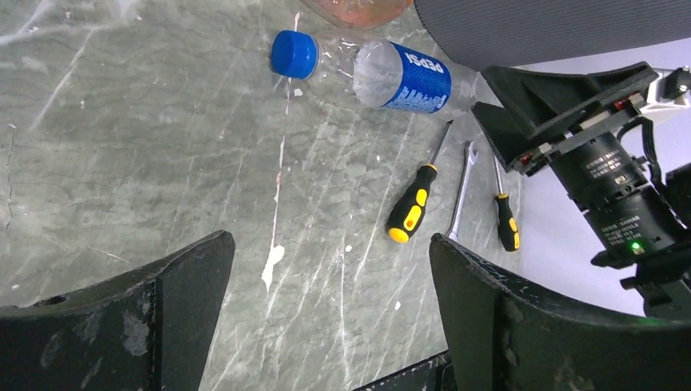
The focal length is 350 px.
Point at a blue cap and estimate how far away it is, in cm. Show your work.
Pixel: (293, 50)
Endpoints: (291, 77), (298, 32)
Size in pixels = √((298 - 291)² + (77 - 32)²) = 46 px
Actual size ≈ 2.9 cm
Depth = focal length · actual size / size in pixels = 350 · 2.9 / 46 = 22.1 cm
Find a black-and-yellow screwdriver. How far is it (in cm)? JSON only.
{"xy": [404, 221], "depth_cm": 34.3}
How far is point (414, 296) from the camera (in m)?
0.40
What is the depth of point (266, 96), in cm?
25.4
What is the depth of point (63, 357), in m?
0.06
